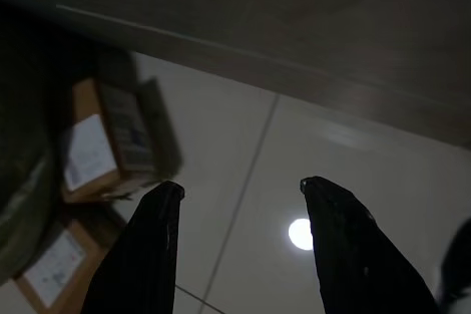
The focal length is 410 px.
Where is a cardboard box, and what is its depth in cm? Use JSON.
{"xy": [105, 147], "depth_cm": 65.4}
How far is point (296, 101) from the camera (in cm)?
70.1
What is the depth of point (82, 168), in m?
0.670
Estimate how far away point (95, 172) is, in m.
0.657
